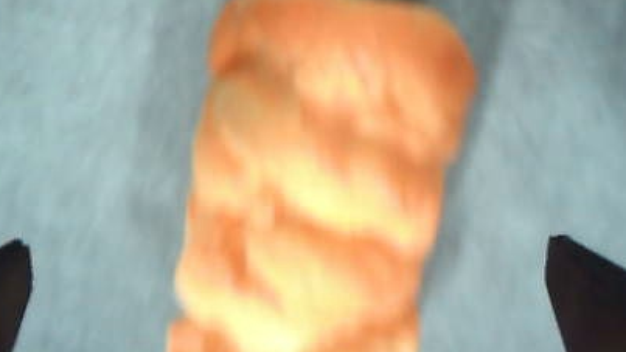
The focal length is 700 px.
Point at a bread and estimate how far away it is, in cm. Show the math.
Location: (334, 109)
Edges: (188, 202), (428, 254)
Size in the image = √((428 − 188)² + (254 − 202)²) = 246 px
Actual size ≈ 5.3 cm
Depth = focal length × actual size ÷ size in the image = 700 × 5.3 ÷ 246 = 15.1 cm
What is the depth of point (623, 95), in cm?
16.7
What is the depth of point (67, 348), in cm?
20.7
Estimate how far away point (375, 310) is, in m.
0.145
